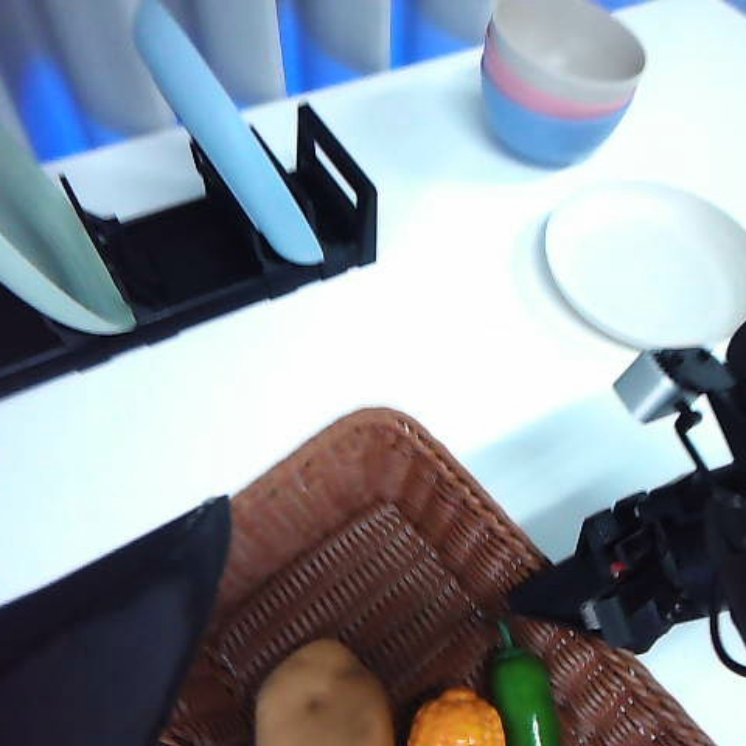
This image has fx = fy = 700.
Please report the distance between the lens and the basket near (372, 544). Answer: About 44.6 cm.
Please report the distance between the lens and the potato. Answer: About 34.0 cm.
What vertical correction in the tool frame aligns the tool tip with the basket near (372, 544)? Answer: Down 18.5 cm.
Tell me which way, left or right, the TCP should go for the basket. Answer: Left.
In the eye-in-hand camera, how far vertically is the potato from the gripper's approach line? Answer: Down 20.0 cm.
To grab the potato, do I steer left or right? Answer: Left.
